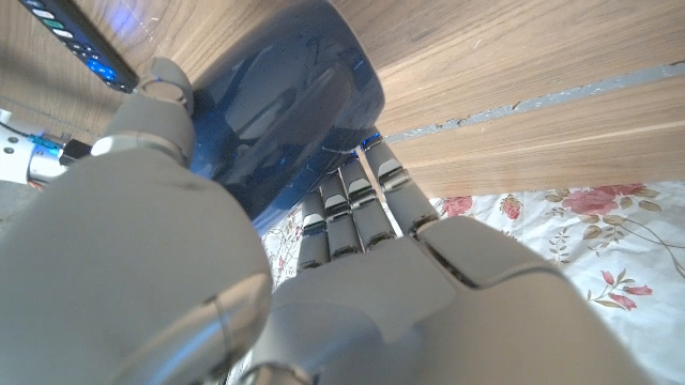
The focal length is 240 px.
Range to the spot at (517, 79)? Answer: 9.4 in
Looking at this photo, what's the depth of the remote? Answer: 10.3 in
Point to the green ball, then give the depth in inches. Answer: Not in this picture
